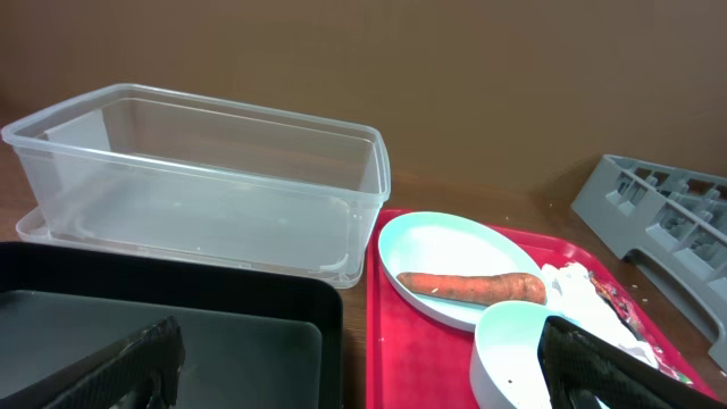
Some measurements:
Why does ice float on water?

Ice floats because it is less dense than liquid water.

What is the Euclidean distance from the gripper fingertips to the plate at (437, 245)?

Approximately 36 centimeters.

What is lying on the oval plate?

It is a carrot.

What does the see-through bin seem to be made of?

Clear plastic.

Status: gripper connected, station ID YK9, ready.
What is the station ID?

YK9

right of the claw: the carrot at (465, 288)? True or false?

True.

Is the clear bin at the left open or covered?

Open at the top.

